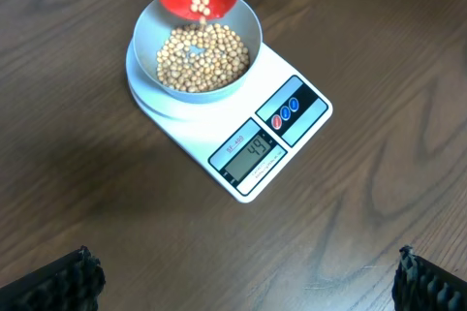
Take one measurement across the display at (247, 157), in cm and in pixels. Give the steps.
Actual size ≈ 5.1 cm
Endpoints: (231, 174), (264, 141)
Apparent size = √((264 - 231)² + (174 - 141)²) = 47 px
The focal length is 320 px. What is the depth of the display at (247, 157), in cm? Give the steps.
Depth = focal length × actual size / apparent size = 320 × 5.1 / 47 = 34.7 cm
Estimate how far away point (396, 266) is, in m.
0.33
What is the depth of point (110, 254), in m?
0.32
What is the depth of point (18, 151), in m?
0.34
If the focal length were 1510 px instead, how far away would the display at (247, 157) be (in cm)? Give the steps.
Depth = focal length × actual size / apparent size = 1510 × 5.1 / 47 = 163.9 cm
